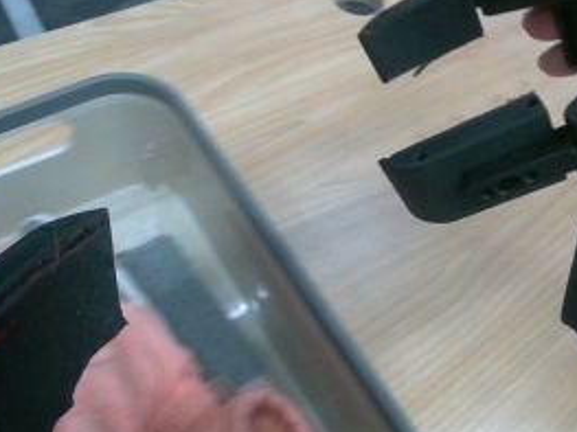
Q1. Estimate depth: the spot at column 224, row 58. Report lengths in cm.
A1. The camera is 40.2cm from the spot at column 224, row 58.

Q2. Depth-wise, which is further back, the spot at column 417, row 44 or the spot at column 20, row 27?
A2. The more distant is the spot at column 20, row 27.

Q3. Find the distance between the spot at column 562, row 288 and the camera. Report lengths in cm.
A3. It's 30.8cm away.

Q4. Say how far the spot at column 433, row 426 is from the spot at column 224, row 58. Report lengths in cm.
A4. It's about 31.6cm.

